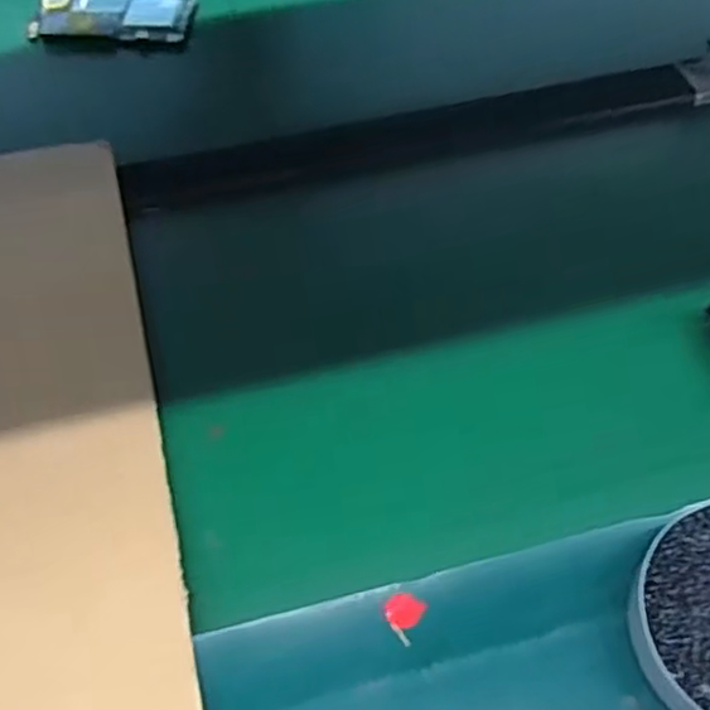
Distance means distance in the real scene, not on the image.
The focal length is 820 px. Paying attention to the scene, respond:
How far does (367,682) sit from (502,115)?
43.5cm

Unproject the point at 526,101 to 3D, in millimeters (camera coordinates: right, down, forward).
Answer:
(124, -179, 622)

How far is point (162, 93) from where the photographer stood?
1.059 metres

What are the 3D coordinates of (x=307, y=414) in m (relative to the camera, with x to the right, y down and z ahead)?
(-0.027, 0.034, 0.460)

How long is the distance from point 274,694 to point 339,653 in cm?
3.4

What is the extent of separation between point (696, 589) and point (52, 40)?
0.608m

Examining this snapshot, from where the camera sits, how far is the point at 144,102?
1089 millimetres

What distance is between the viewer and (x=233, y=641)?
0.348 metres

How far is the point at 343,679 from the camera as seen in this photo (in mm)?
342

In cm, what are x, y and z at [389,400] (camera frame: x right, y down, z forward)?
(2.0, 2.8, 49.0)

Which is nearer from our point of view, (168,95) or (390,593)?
(390,593)

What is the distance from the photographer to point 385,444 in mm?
480

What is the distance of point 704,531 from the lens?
36.2cm

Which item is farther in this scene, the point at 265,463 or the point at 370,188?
the point at 370,188

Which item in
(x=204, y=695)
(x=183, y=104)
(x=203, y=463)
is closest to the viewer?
(x=204, y=695)

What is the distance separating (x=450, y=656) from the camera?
0.347 meters

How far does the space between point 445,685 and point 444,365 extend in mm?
216

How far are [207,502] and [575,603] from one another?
0.186 metres

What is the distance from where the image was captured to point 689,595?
1.132ft

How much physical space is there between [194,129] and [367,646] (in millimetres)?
857

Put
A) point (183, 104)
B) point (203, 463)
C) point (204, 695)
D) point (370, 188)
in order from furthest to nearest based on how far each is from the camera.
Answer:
point (183, 104) > point (370, 188) > point (203, 463) > point (204, 695)

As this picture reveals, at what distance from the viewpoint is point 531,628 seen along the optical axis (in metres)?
0.353

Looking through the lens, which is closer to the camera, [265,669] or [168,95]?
[265,669]
